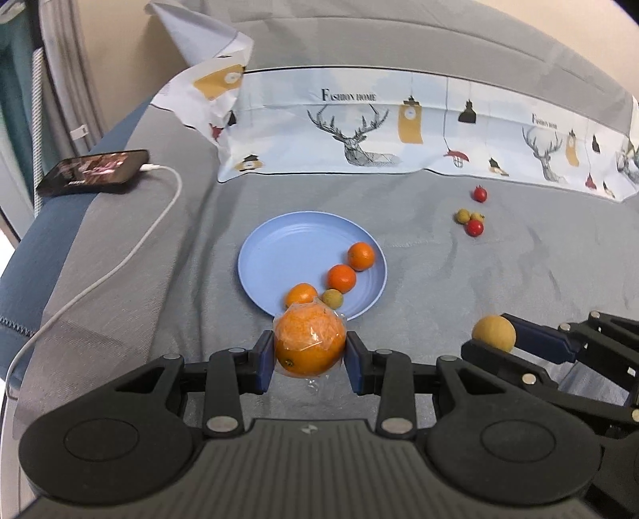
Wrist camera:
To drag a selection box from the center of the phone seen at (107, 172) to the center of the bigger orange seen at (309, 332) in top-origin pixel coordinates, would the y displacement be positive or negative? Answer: Positive
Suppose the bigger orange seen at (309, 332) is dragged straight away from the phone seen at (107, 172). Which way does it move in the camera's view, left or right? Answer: Right
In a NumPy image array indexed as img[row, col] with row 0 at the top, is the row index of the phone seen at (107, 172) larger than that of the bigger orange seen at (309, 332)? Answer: No
